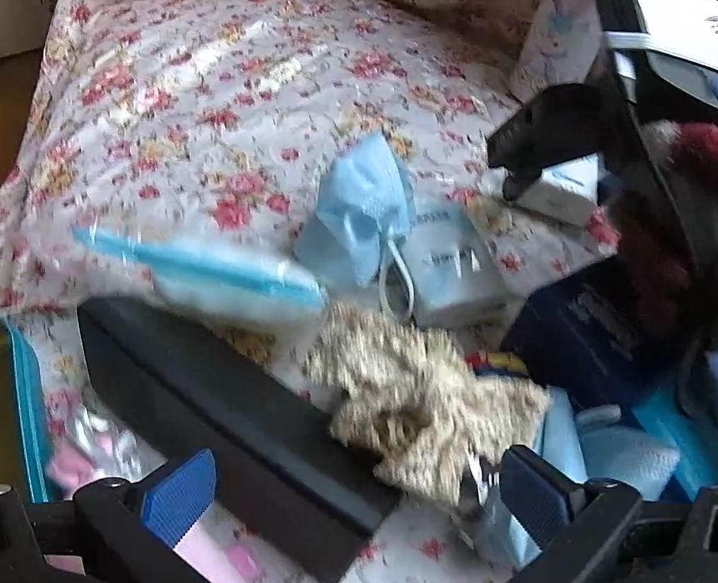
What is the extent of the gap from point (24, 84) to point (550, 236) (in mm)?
1314

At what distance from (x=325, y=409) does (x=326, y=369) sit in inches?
2.12

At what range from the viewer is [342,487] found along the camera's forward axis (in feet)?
0.58

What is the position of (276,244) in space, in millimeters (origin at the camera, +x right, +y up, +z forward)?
(-49, 29, 313)

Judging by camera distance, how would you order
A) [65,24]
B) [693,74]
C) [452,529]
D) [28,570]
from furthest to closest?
[65,24]
[452,529]
[693,74]
[28,570]

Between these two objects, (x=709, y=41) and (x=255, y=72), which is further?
(x=255, y=72)

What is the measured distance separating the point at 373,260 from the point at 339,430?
3.51 inches

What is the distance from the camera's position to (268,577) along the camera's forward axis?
0.679ft

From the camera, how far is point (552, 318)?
23.3 cm

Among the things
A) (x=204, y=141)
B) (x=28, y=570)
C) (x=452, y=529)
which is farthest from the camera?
(x=204, y=141)

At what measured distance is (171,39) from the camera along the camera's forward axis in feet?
1.50

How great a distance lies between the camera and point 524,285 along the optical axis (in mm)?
308

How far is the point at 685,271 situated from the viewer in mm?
183

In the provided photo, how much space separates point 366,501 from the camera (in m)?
0.17

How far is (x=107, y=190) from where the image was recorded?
339 millimetres

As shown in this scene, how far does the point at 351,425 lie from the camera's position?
0.652ft

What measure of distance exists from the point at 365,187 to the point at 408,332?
0.277 ft

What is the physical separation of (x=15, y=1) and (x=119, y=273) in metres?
1.33

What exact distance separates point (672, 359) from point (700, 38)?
15.1 cm

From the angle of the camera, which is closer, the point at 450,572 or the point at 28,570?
the point at 28,570

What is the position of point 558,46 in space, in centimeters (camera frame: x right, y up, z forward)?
(16.1, 20.2, 37.5)

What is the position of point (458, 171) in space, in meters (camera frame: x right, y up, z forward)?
(0.070, 0.085, 0.362)

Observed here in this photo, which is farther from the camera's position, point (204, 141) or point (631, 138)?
point (204, 141)
